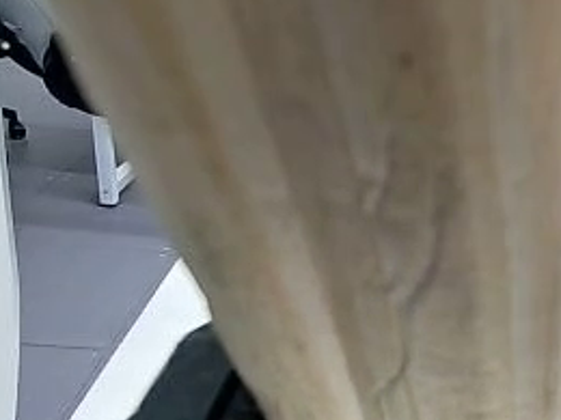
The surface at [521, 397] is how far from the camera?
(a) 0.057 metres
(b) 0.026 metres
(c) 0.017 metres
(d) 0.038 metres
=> a
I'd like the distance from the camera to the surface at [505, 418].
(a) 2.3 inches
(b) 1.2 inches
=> a
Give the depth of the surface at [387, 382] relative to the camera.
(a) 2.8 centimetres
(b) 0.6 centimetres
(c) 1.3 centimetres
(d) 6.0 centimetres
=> d
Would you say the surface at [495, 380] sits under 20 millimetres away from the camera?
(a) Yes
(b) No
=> b
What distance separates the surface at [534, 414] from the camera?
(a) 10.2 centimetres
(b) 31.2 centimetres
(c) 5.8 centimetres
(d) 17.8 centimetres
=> c
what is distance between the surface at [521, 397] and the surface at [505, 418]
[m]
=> 0.003 metres
